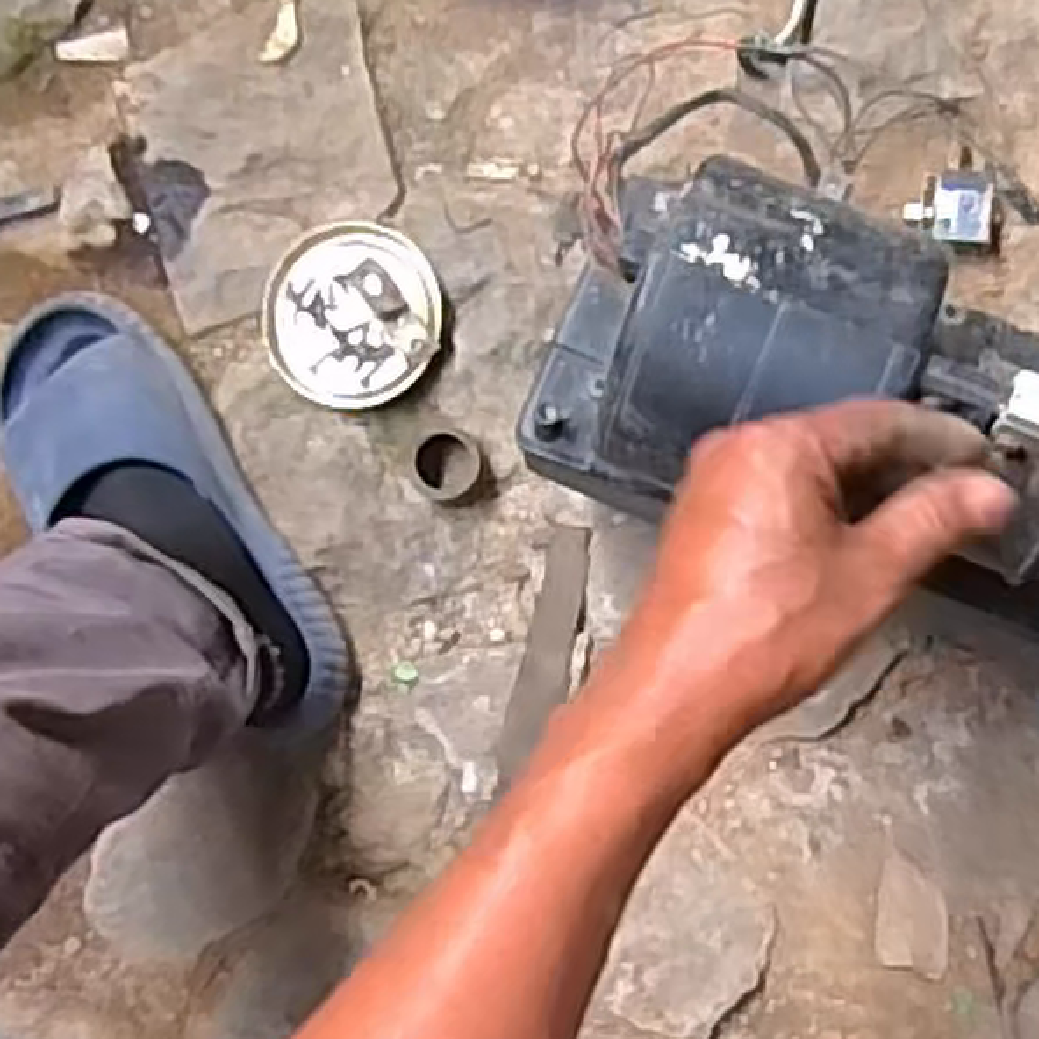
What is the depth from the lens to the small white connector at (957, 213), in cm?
78.2
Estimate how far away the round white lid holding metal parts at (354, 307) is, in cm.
80.7
